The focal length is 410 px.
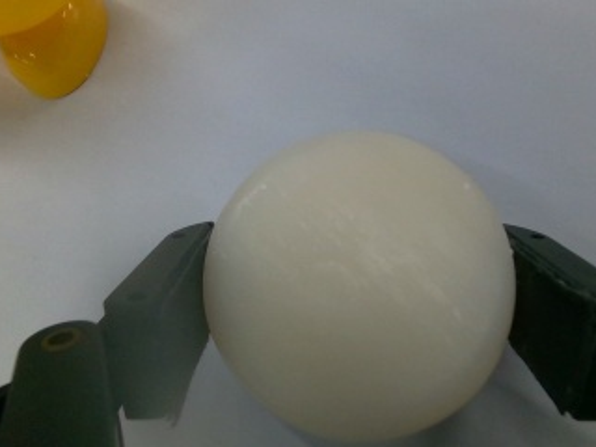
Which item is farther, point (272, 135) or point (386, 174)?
point (272, 135)

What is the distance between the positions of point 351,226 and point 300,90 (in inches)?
3.20

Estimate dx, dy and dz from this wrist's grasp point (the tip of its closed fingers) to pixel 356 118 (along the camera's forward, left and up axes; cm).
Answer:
(2.0, -0.5, 4.1)

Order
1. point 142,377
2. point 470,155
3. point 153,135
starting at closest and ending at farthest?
1. point 142,377
2. point 470,155
3. point 153,135

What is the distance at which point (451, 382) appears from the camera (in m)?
0.07

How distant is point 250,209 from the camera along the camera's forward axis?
3.11 inches

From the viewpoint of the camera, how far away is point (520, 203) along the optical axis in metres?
0.12

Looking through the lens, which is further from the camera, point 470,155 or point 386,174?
point 470,155

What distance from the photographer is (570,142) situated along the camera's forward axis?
0.12 meters

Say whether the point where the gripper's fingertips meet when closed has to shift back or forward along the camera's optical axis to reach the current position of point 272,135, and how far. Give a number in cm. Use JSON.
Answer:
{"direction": "forward", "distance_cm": 2.4}

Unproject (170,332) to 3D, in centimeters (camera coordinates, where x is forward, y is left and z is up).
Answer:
(7.1, 2.2, -1.9)

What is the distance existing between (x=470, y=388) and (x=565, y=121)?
94 mm

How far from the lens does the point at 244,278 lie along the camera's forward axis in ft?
0.25

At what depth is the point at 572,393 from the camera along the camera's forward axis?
0.07 metres

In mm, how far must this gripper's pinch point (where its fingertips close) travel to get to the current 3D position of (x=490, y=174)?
49

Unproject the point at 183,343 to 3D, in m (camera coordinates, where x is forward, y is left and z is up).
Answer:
(0.076, 0.021, -0.022)

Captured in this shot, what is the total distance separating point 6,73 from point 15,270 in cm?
8.3

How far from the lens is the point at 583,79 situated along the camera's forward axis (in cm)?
12.4

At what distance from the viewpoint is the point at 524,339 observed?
8.0 cm

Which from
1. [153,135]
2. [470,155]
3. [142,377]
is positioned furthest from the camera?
[153,135]

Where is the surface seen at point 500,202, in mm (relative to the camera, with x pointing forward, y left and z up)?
(116, -59, 6)

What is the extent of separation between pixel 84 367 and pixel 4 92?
0.490 feet

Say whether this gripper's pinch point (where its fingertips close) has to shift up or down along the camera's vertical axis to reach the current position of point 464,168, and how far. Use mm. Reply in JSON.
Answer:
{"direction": "up", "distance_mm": 23}

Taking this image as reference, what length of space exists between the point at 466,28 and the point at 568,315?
0.11 meters

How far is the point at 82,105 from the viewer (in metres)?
0.15

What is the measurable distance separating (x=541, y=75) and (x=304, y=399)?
123 mm
